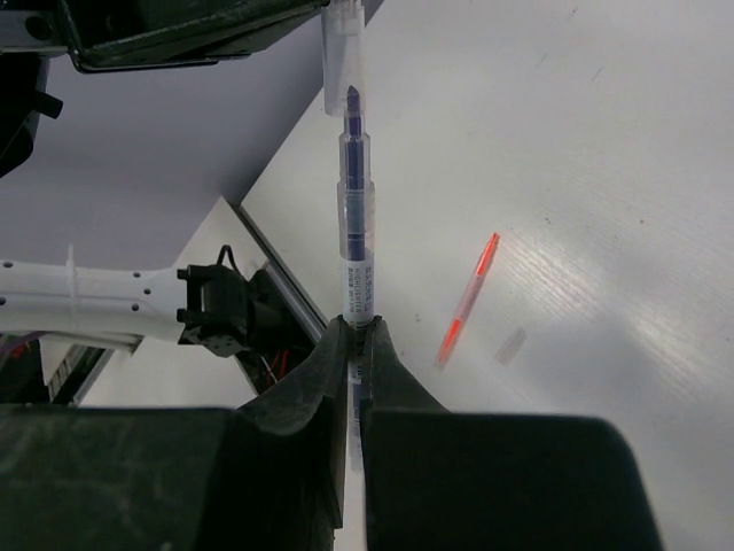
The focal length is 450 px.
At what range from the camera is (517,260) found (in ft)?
1.397

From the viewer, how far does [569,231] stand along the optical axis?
15.97 inches

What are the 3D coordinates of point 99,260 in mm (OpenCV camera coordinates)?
(-440, -19, 706)

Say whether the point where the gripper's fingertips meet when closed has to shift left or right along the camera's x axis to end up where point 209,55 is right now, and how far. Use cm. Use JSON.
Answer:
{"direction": "left", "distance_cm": 4.7}

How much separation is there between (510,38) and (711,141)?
0.247 metres

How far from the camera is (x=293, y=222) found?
637mm

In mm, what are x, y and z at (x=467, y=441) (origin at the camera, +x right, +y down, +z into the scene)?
(7, 12, 32)

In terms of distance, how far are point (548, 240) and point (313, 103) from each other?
1.444ft

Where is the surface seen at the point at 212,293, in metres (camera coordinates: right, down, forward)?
(-0.171, 0.022, 0.468)

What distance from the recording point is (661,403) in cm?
32.9

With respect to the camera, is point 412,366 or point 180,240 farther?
point 180,240

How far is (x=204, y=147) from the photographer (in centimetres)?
69.7

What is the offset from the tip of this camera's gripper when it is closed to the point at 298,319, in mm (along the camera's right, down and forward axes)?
(-92, 40, 417)

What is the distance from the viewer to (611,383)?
35.1 centimetres

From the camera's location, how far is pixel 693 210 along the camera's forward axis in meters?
0.352

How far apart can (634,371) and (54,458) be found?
1.275 feet

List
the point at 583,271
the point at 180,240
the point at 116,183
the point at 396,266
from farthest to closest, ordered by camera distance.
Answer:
1. the point at 180,240
2. the point at 116,183
3. the point at 396,266
4. the point at 583,271

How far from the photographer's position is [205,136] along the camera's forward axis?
68.7cm

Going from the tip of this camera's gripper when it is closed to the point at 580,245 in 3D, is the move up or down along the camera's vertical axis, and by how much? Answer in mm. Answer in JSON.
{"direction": "up", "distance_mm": 43}

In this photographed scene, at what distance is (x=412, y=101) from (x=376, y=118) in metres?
0.055

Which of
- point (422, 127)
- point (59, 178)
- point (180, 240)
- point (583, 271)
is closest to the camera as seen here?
point (583, 271)

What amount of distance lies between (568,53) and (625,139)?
0.124 meters

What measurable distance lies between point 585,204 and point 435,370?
208 mm

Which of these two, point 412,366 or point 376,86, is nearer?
point 412,366

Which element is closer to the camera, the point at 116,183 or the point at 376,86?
the point at 376,86

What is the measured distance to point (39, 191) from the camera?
0.607m

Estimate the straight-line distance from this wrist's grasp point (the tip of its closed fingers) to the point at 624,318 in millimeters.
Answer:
293
